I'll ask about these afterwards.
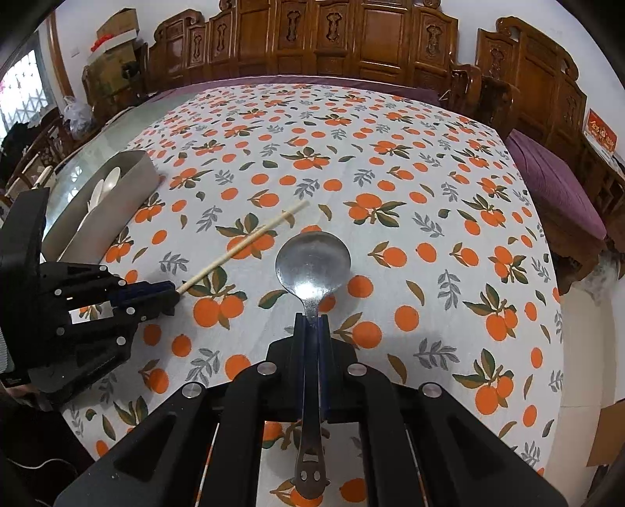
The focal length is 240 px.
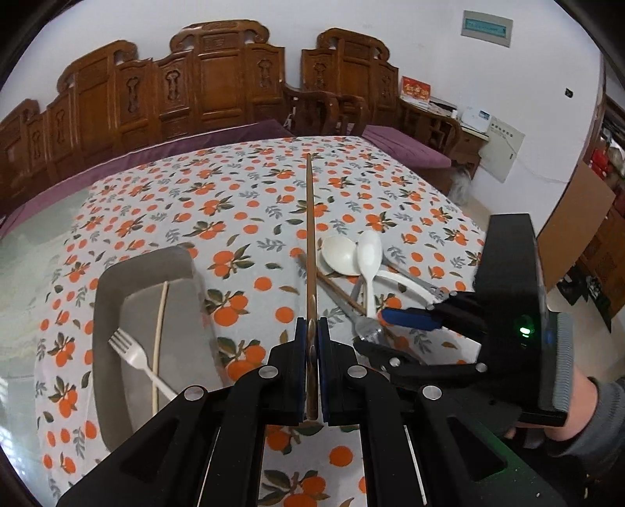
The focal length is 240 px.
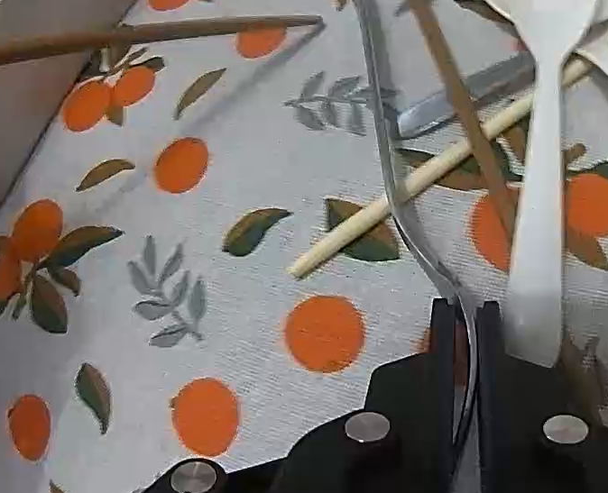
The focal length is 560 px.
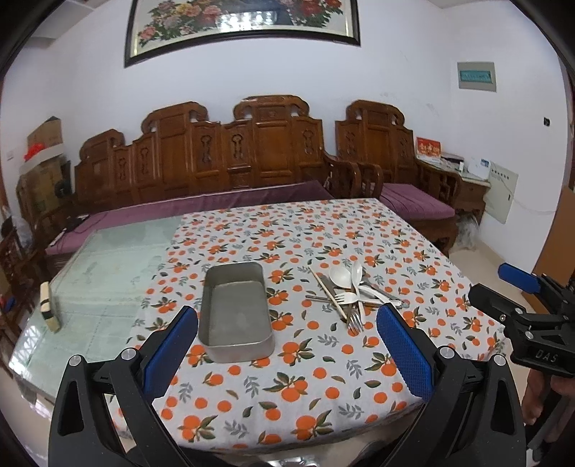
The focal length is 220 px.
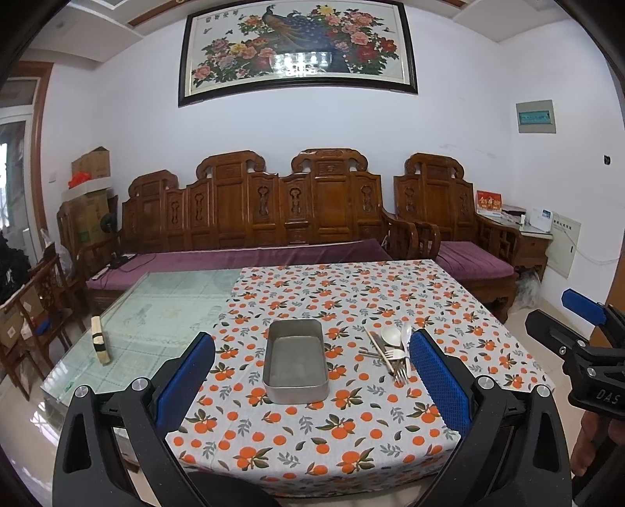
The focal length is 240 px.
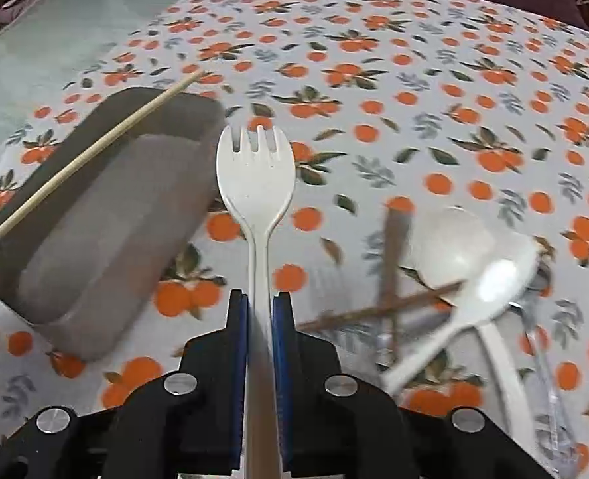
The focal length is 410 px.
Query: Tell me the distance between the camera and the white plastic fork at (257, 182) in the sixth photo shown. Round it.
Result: 0.15 m
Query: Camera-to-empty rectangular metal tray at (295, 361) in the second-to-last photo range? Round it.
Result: 0.51 m
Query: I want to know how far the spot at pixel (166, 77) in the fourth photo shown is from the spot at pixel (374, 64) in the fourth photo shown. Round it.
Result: 1.58 m
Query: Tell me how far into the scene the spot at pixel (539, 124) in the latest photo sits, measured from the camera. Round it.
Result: 0.33 m
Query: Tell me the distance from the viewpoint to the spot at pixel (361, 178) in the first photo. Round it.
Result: 0.27 m
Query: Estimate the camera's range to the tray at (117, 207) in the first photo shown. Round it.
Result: 0.23 m
